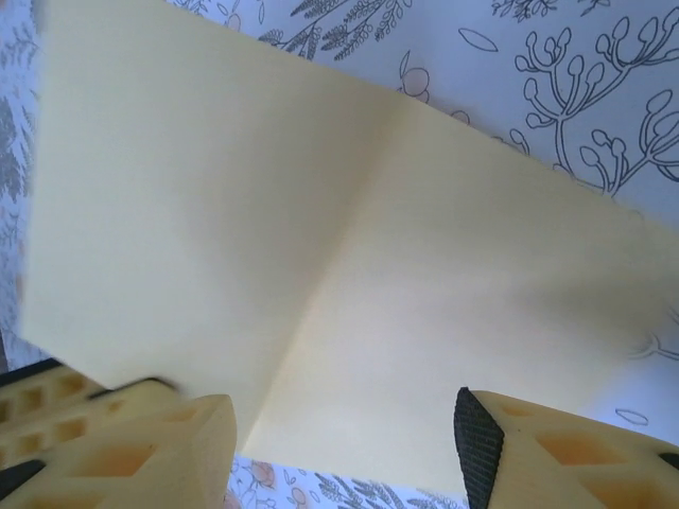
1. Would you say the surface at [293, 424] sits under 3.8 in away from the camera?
no
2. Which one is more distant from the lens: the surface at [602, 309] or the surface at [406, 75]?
the surface at [406, 75]
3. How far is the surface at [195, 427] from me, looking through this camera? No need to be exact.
3 in
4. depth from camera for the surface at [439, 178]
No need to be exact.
5 in
